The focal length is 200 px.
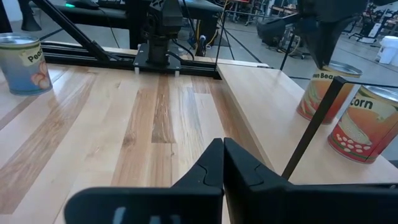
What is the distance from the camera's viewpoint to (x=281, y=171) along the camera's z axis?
25.5 centimetres

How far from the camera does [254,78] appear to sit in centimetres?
51.1

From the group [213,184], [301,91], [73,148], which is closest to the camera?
[213,184]

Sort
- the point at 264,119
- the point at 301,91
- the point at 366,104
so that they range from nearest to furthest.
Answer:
the point at 366,104 → the point at 264,119 → the point at 301,91

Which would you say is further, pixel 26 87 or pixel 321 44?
pixel 26 87

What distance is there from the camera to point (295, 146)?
302 millimetres

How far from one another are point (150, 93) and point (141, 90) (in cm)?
2.2

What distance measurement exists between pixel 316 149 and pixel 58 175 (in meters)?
0.359

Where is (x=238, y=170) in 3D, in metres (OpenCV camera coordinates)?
(0.013, 0.020, 0.070)

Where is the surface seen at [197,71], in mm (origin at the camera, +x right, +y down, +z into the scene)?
(-10, -120, 576)

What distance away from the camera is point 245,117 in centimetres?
35.2

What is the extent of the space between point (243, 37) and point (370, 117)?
14.358 feet

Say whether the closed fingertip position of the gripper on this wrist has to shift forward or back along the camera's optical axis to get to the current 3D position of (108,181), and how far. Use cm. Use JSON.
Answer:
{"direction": "forward", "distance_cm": 14.7}

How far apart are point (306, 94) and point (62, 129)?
0.426m

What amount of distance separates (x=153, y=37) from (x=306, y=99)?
0.384m

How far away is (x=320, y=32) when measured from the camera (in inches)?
11.74

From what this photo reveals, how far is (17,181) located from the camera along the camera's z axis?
23.8 cm

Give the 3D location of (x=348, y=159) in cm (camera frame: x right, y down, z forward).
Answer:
(21.6, 6.7, 29.3)

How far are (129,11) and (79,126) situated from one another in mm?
692

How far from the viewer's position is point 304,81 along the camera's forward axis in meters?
2.921

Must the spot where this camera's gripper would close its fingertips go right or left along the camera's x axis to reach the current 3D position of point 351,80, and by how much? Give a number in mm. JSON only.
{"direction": "right", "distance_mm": 109}

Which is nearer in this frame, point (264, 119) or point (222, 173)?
point (222, 173)

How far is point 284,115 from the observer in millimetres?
375

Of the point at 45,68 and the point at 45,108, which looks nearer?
the point at 45,108

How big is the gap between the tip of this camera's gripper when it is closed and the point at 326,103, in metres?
0.120

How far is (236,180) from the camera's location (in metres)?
0.072

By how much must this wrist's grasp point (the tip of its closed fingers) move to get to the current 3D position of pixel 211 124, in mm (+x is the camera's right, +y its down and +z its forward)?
(9, 1, 287)
